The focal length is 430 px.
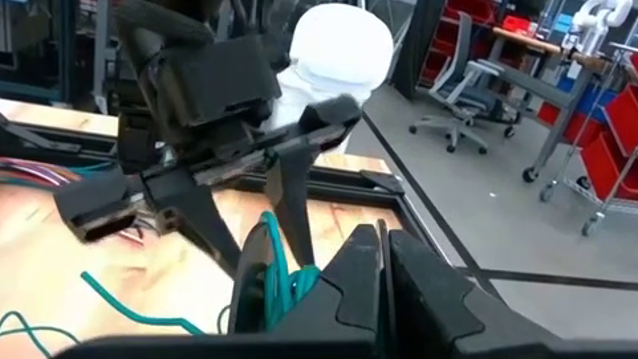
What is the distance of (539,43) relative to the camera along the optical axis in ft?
10.62

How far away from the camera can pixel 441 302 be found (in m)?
0.07

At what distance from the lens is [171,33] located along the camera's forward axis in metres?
0.24

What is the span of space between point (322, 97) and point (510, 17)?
104.51 inches

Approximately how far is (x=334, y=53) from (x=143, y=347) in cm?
176.3

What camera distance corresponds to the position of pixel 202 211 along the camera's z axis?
0.24 metres

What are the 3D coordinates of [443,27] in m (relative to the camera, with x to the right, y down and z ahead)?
(1.252, -1.529, 4.196)

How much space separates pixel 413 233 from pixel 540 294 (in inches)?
65.49

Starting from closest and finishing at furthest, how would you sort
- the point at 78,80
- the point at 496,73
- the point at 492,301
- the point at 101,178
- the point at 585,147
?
the point at 492,301, the point at 101,178, the point at 78,80, the point at 585,147, the point at 496,73

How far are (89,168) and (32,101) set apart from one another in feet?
6.91

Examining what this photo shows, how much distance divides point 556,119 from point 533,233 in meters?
1.20

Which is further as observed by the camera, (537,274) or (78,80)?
(78,80)

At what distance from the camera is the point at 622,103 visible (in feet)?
8.40

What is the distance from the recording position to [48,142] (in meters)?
0.54

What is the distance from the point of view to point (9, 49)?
2158 millimetres

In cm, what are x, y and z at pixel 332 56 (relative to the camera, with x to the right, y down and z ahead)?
(5.6, -49.9, 172.3)

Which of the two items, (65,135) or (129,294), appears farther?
(65,135)

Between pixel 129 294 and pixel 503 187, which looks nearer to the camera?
pixel 129 294

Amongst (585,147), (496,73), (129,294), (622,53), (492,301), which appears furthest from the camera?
(496,73)

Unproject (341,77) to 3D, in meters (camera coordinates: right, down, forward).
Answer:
(0.097, -0.427, 1.784)

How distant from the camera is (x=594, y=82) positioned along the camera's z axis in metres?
2.90

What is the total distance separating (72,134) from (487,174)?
302.4cm

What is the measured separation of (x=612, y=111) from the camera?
8.660ft
